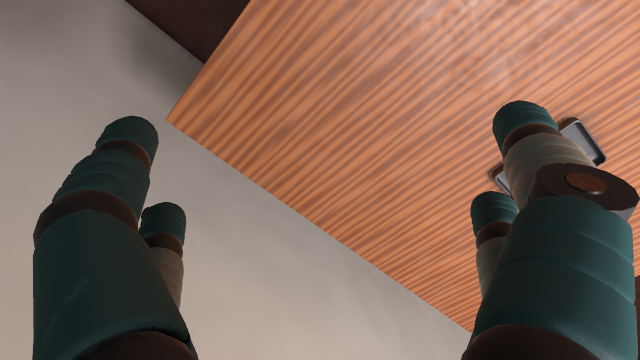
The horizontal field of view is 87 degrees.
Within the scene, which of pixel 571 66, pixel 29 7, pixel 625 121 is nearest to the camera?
pixel 571 66

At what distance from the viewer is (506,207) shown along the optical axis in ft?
0.41

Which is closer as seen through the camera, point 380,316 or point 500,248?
point 500,248

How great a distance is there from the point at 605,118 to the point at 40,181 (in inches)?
35.75

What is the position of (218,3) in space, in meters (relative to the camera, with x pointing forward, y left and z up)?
(1.124, 0.337, 0.587)

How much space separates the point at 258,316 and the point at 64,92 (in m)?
0.61

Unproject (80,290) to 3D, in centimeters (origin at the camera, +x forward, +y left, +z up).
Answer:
(5.1, 3.6, -1.6)

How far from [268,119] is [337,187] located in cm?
17.3

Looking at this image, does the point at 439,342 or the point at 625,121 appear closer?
the point at 625,121

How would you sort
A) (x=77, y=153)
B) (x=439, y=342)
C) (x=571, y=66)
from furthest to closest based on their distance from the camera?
(x=439, y=342) > (x=77, y=153) > (x=571, y=66)

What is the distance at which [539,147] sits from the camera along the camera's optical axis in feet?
0.28

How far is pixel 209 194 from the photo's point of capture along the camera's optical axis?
2.649ft

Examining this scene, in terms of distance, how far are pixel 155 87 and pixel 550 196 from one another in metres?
1.03

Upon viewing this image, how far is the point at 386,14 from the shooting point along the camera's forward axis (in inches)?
17.86

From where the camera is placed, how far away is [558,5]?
44.7 cm

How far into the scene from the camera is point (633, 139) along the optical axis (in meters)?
0.56

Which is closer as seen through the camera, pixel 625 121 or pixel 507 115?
pixel 507 115

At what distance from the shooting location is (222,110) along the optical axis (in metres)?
0.53

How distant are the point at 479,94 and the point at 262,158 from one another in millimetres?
359

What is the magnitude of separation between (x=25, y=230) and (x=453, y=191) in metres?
0.68

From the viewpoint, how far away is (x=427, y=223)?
65.6cm

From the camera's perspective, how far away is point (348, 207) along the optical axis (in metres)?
0.64

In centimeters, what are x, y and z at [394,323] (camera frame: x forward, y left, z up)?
(102.1, -22.5, -43.3)
